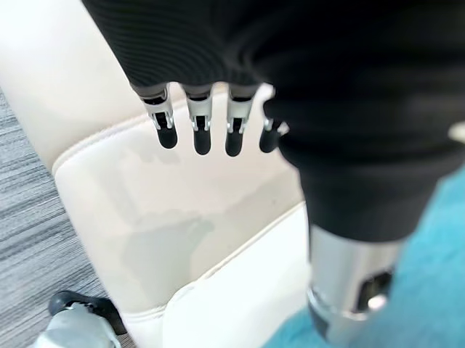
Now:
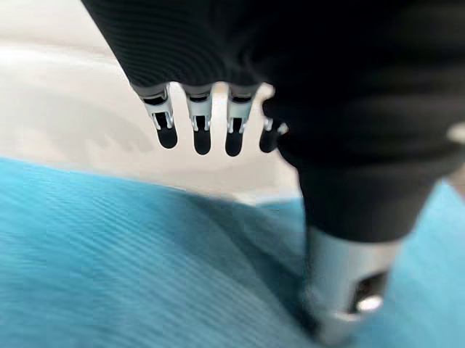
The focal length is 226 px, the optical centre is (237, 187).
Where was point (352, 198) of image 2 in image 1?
on the gripper
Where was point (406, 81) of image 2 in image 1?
on the gripper
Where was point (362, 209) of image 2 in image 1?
on the gripper
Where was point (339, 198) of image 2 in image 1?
on the gripper
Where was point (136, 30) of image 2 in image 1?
on the gripper
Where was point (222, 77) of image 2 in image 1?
on the gripper
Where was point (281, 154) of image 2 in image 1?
on the gripper
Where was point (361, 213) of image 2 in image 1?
on the gripper
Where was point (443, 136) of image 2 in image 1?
on the gripper
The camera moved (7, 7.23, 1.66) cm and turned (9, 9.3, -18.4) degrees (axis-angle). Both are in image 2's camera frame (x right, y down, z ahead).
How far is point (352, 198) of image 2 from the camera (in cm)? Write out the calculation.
Same point in image 1: it moves with the camera, so can't triangulate
Depth by eye ~ 6.2 cm
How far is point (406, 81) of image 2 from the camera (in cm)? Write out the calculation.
Same point in image 1: it moves with the camera, so can't triangulate
Depth by eye ~ 4.5 cm
